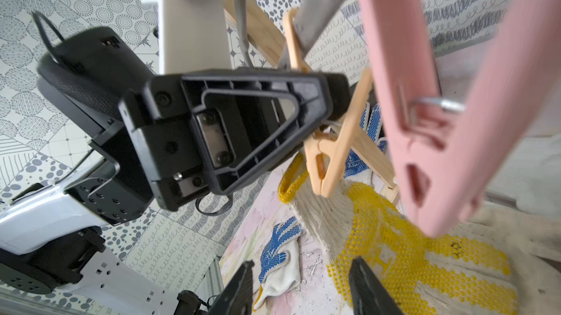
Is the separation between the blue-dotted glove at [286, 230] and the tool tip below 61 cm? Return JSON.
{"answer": true}
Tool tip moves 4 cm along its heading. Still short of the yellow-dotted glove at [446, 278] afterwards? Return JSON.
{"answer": true}
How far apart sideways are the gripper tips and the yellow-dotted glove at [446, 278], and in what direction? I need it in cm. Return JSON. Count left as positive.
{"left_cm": -12}
